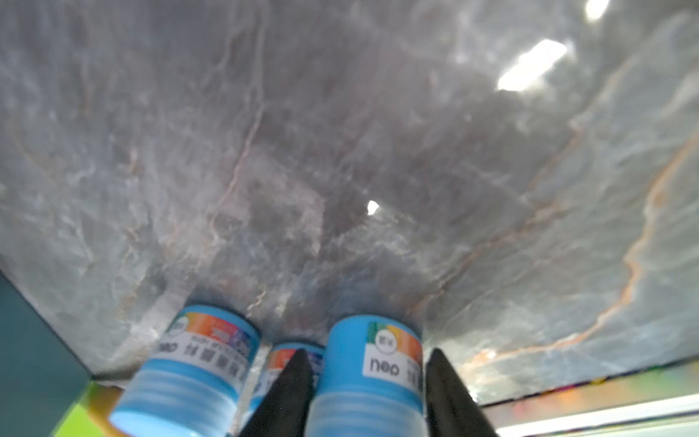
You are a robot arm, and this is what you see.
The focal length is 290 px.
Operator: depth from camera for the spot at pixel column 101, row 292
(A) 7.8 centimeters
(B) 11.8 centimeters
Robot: B
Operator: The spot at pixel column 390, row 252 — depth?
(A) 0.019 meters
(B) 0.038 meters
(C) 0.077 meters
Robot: C
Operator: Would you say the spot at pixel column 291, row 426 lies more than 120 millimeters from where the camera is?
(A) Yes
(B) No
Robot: B
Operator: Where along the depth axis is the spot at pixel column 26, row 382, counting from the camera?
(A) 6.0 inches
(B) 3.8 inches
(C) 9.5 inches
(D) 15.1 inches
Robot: A
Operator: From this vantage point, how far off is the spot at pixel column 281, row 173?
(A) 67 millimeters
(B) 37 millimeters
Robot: A
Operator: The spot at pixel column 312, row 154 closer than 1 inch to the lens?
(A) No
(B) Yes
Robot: A
